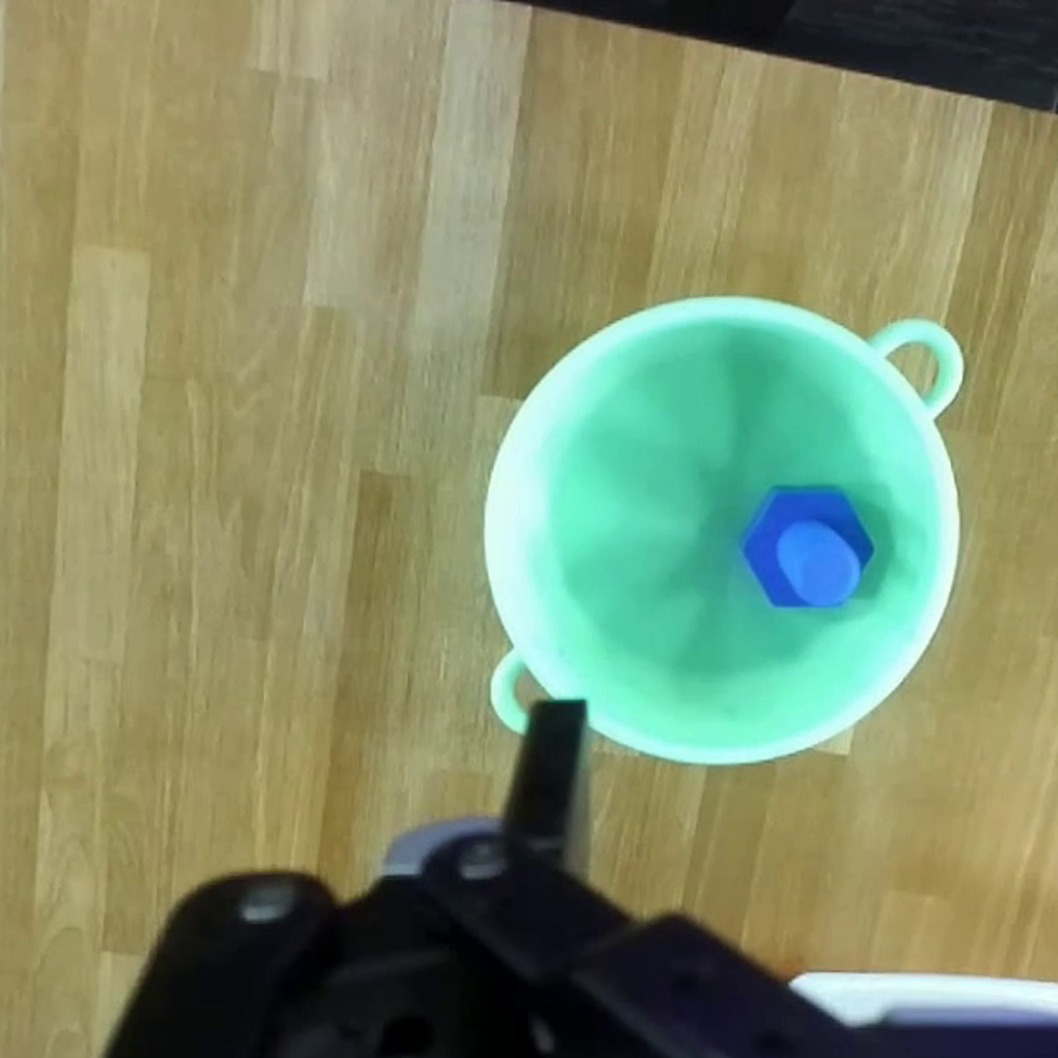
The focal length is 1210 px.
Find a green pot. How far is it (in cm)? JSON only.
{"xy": [634, 545], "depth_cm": 45.7}
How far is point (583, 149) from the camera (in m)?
0.423
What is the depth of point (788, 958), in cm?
48.9
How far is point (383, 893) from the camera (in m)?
0.119
